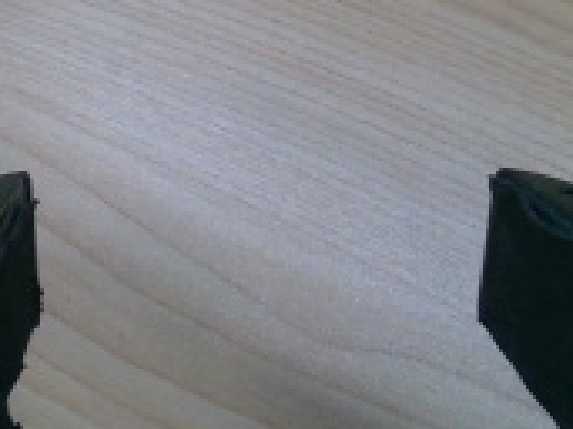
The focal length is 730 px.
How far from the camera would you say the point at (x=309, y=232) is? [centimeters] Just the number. 16.3
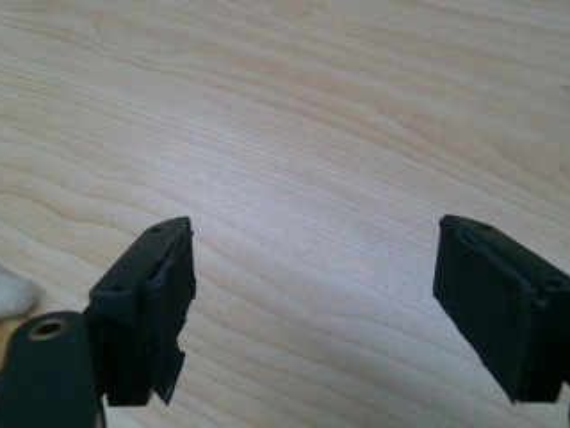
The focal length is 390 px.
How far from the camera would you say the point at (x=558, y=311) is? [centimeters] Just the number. 6.5
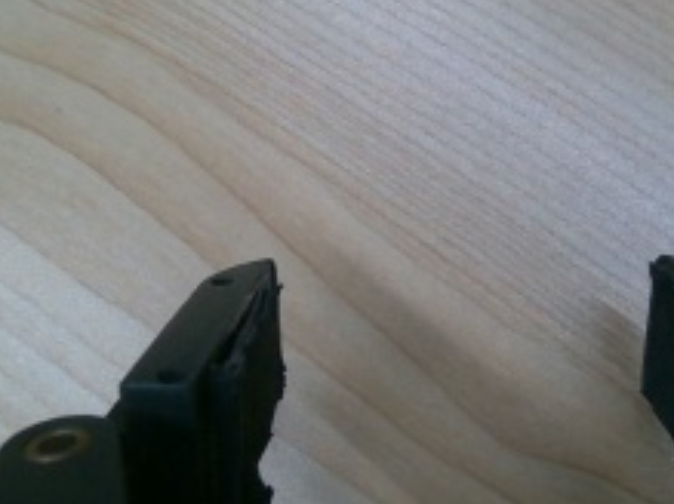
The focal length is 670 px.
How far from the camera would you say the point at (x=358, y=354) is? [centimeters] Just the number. 12.0
